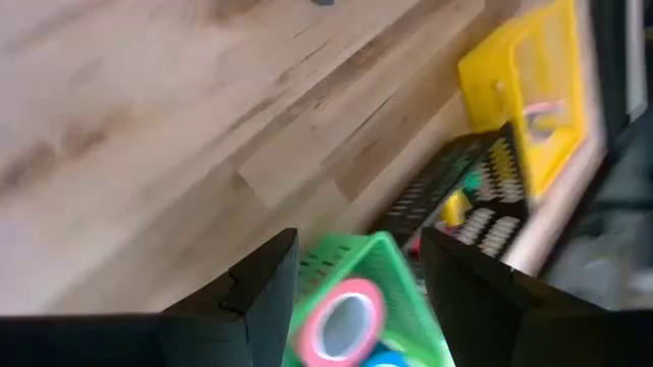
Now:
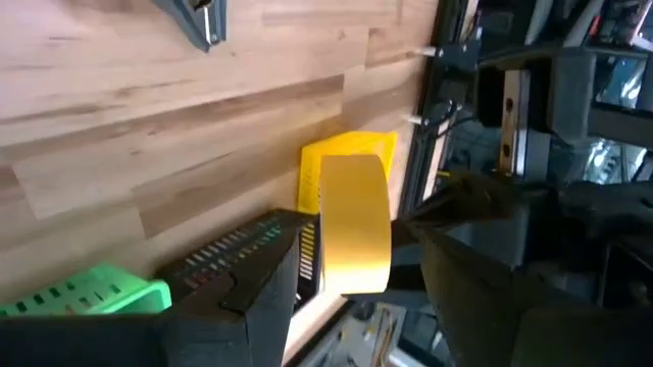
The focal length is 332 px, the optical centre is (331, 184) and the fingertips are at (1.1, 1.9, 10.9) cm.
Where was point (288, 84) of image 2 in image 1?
[416, 0]
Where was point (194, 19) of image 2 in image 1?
out of view
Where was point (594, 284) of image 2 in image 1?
out of view
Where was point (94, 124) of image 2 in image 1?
[274, 115]
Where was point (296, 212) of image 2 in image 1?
[476, 134]
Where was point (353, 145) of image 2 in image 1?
[515, 34]
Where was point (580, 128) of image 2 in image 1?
out of view
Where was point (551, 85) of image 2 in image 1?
out of view
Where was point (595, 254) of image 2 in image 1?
out of view
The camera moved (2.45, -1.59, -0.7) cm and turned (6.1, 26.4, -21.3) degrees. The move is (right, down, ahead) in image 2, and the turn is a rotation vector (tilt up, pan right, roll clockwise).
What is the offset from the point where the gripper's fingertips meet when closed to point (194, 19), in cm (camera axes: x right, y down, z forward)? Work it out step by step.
Same point in image 1: out of view, so can't triangulate
Estimated depth ≈ 19.0 cm
Right of the camera ≈ -8.0 cm
Down from the camera ≈ -9.6 cm
Offset = (right, down, depth) - fingertips = (-8.0, -9.6, 19.0) - (1.1, 1.9, 10.9) = (-9.1, -11.5, 8.1) cm
Is that point where the fingertips would close? no
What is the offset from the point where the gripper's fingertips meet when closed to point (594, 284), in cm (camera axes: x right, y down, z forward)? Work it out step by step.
Same point in image 1: out of view, so can't triangulate
Estimated depth ≈ 13.6 cm
Right of the camera ≈ 10.9 cm
Down from the camera ≈ 4.2 cm
Offset = (right, down, depth) - fingertips = (10.9, 4.2, 13.6) - (1.1, 1.9, 10.9) = (9.8, 2.3, 2.7) cm
Is that point where the fingertips would close? no
